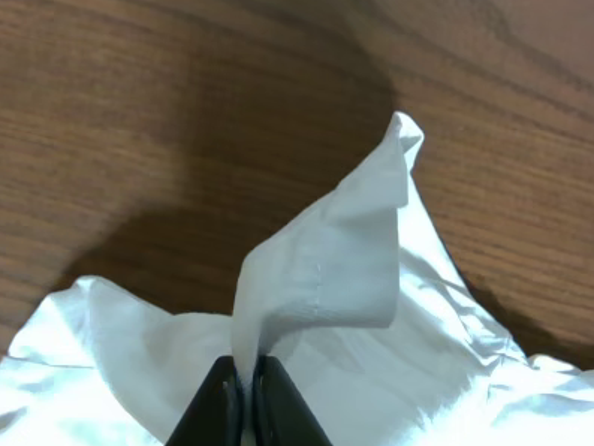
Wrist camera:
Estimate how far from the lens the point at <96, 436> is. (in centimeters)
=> The point at <96, 436> sits about 19.4 cm away.
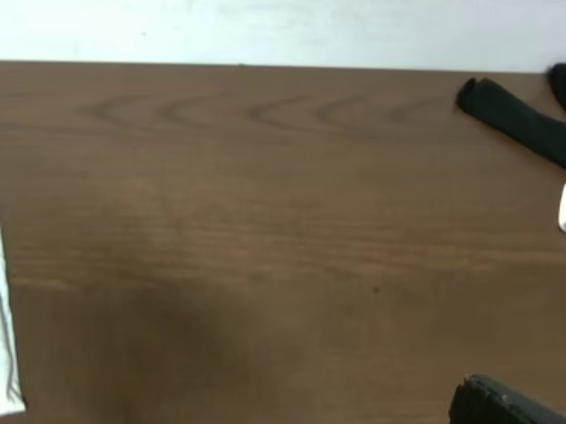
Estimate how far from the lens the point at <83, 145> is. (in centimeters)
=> The point at <83, 145> sits about 55.3 cm away.
